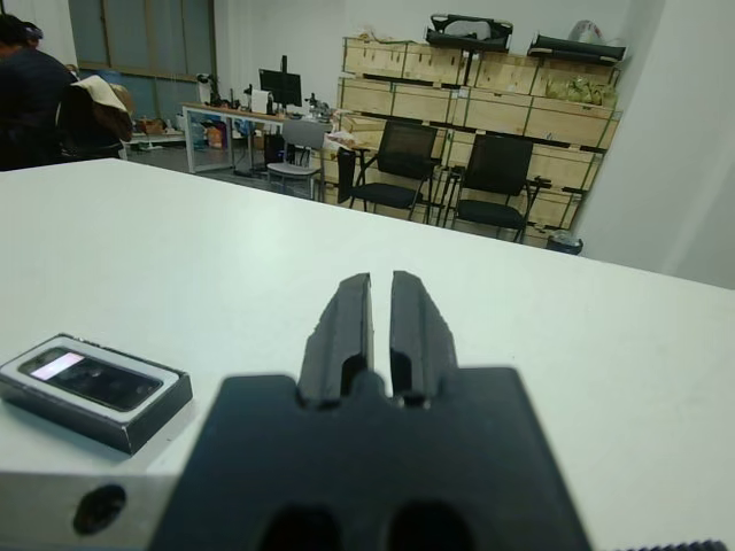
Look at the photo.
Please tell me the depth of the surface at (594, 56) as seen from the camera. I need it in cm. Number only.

222.8

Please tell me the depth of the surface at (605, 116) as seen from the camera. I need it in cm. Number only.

221.8

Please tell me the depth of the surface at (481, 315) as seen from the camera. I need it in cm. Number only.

38.5

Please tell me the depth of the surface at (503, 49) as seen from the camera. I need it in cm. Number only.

239.7

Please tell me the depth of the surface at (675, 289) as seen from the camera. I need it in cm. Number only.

52.7

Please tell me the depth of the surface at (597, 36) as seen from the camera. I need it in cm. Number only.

234.1

